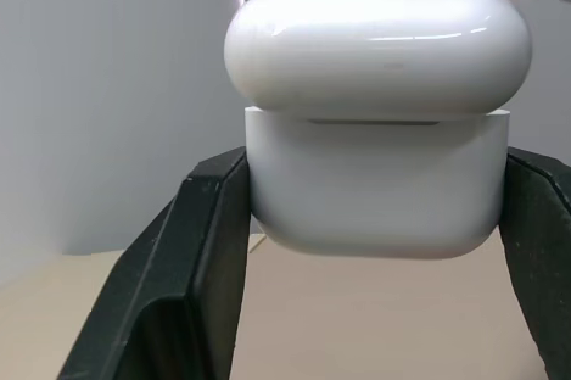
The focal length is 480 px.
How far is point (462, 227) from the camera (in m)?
0.085
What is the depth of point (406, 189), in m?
0.086
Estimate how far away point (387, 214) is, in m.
0.087
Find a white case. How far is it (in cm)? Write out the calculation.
Location: (376, 118)
Endpoints: (245, 126), (507, 123)
Size in the image = sqrt((507 - 245)^2 + (126 - 123)^2) = 262 px
Actual size: about 4.7 cm
Distance from the camera = focal length * actual size / size in the image = 480 * 4.7 / 262 = 8.6 cm
